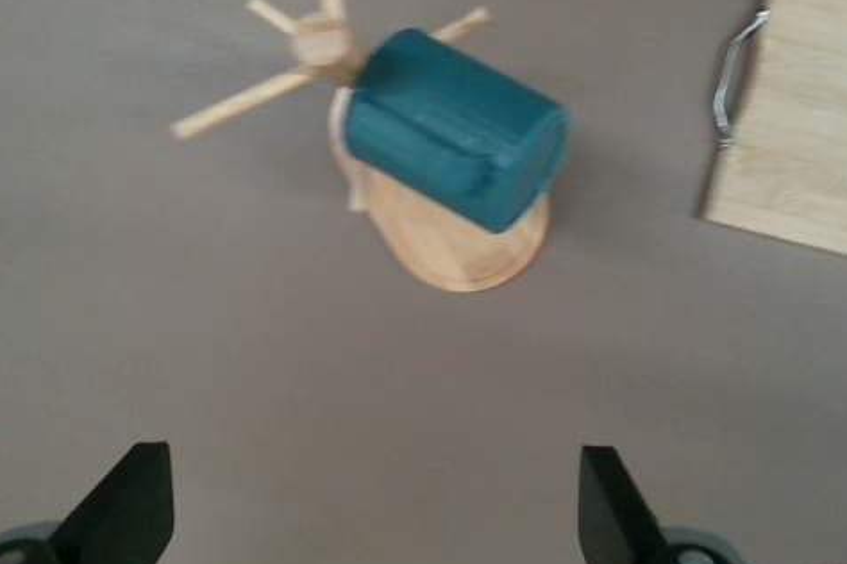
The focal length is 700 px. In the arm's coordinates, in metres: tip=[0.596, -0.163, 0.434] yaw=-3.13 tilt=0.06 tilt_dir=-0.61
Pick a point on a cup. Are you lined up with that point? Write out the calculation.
Cup: at (452, 131)
Going straight down, the gripper lands at: (433, 272)
Offset right in the picture ≈ 0.020 m
Offset up in the picture ≈ 0.098 m
Picture right, in the arm's axes = (cos(yaw), sin(yaw)) = (cos(-3.13), sin(-3.13)) = (-1.000, -0.012)
Picture up, in the arm's axes = (-sin(yaw), cos(yaw)) = (0.012, -1.000)
Move = offset right × picture right + offset up × picture up = 0.020 × (-1.000, -0.012) + 0.098 × (0.012, -1.000) = (-0.019, -0.098) m
Target = tip + move = (0.596, -0.163) + (-0.019, -0.098) = (0.577, -0.261) m
Distance to move = √((-0.019)² + (-0.098)²) = 0.100 m
Lined up (within 0.02 m)? 0.100 ≥ 0.02, so no
